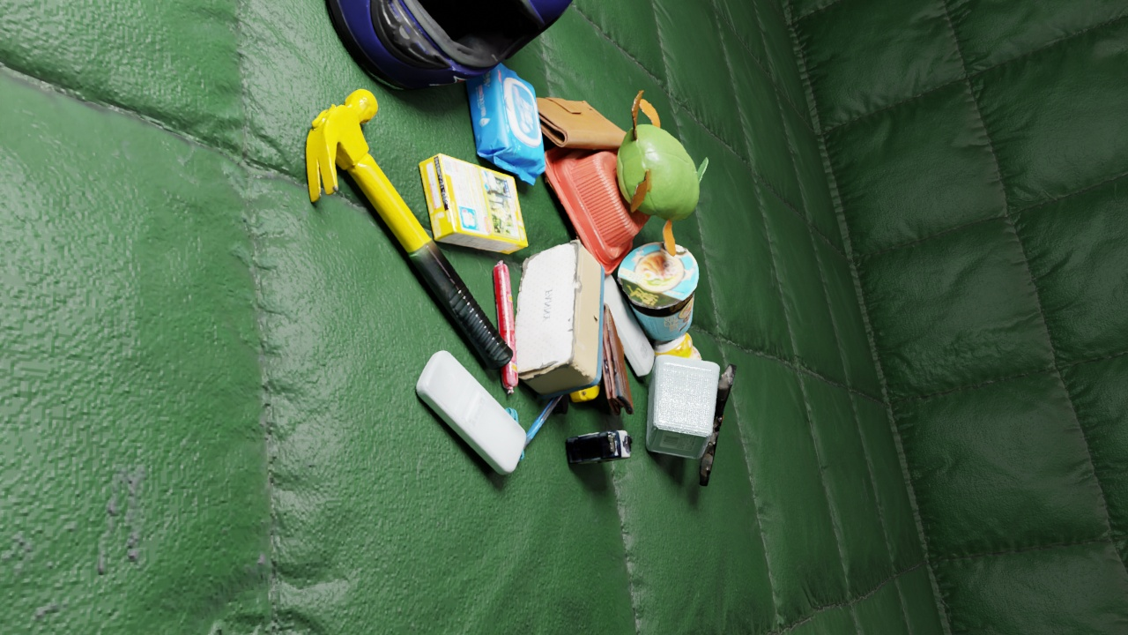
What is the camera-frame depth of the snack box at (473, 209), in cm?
88.4
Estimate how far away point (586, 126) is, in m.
1.067
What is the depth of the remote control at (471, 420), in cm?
78.1
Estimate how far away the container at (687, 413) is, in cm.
110.8
